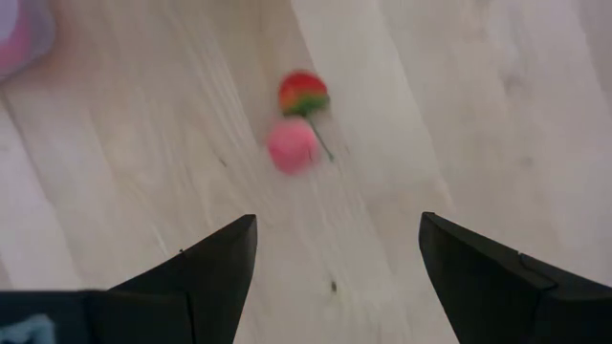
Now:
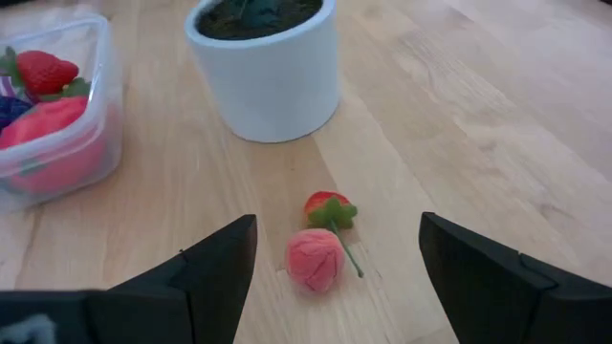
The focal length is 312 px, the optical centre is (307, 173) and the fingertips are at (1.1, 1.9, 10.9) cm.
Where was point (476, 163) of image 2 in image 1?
[465, 22]
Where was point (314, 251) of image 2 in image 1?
[291, 150]
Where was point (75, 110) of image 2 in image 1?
out of view
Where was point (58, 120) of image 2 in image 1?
out of view
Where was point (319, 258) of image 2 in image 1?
[296, 154]
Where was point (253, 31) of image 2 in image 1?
out of view
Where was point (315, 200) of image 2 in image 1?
[290, 90]
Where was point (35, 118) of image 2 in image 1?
out of view
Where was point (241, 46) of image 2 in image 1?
out of view
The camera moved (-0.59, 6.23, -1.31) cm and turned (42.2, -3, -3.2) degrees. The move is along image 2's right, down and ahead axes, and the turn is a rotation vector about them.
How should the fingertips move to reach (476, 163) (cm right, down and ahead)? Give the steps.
Match in image 1: (465, 22)
Lens distortion: small
Without the rotation = (465, 22) rotated by (-42.2, 3, 3.2) degrees = (479, 273)
Disparity in y = 273 - 163 = 110 px
Pixels from centre = 273 - 173 = 100 px
Depth = (focal length * move down - pixels from centre * move ahead) / disparity = (312 * 6.23 - 100 * (-1.31)) / 110 = (1943.76 - (-131)) / 110 = 2074.76 / 110 = 18.9 cm
Right of the camera = (x - centre x) * depth / focal length = (476 - 307) * 18.9 / 312 = 10.2 cm
Down from the camera = (y - centre y) * depth / focal length = (163 - 173) * 18.9 / 312 = -0.6 cm
From the fingertips = (right, down, depth) - fingertips = (10.2, -0.6, 18.9) - (1.1, 1.9, 10.9) = (9.1, -2.5, 8.0) cm
Would closing now pinch that exact spot? no
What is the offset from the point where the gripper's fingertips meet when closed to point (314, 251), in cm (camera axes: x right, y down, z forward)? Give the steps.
Match in image 1: (291, 150)
Lens distortion: small
Without the rotation = (291, 150) rotated by (-42.2, 3, 3.2) degrees = (300, 416)
Disparity in y = 416 - 251 = 165 px
Pixels from centre = 416 - 173 = 243 px
Depth = (focal length * move down - pixels from centre * move ahead) / disparity = (312 * 6.23 - 243 * (-1.31)) / 165 = (1943.76 - (-318.33)) / 165 = 2262.09 / 165 = 13.7 cm
Right of the camera = (x - centre x) * depth / focal length = (314 - 307) * 13.7 / 312 = 0.3 cm
Down from the camera = (y - centre y) * depth / focal length = (251 - 173) * 13.7 / 312 = 3.4 cm
From the fingertips = (right, down, depth) - fingertips = (0.3, 3.4, 13.7) - (1.1, 1.9, 10.9) = (-0.8, 1.5, 2.8) cm
Would closing now pinch that exact spot? no
